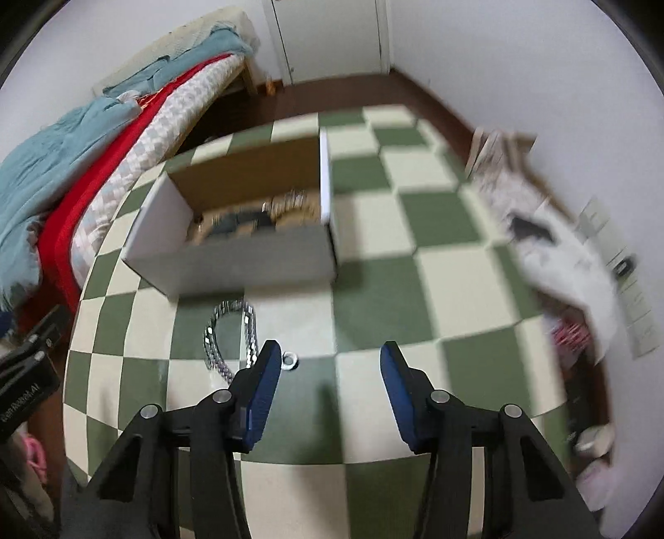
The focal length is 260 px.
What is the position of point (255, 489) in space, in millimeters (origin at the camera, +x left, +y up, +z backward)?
(54, -152, -135)

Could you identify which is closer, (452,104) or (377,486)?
(377,486)

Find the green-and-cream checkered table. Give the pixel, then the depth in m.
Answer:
(374,290), 0.202 m

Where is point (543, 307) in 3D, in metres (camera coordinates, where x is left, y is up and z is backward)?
(-0.516, -0.063, -0.458)

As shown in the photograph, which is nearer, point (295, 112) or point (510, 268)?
point (510, 268)

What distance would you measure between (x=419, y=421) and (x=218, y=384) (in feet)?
0.546

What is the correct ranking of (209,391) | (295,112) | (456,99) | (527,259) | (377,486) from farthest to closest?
(295,112)
(456,99)
(527,259)
(209,391)
(377,486)

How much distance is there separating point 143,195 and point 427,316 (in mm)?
468

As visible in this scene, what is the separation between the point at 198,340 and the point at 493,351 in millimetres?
243

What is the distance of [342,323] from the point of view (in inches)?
7.57

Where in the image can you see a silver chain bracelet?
[230, 332]

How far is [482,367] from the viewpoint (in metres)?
0.158

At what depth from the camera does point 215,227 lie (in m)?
0.194

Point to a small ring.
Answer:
[289,360]

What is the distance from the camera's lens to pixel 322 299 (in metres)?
0.204

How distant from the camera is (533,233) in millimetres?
474

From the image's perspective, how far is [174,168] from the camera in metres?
0.367

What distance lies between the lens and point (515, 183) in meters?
0.577

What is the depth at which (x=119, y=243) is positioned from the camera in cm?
29.1

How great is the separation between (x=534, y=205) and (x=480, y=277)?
2.000 feet

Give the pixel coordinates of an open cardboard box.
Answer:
(253, 257)
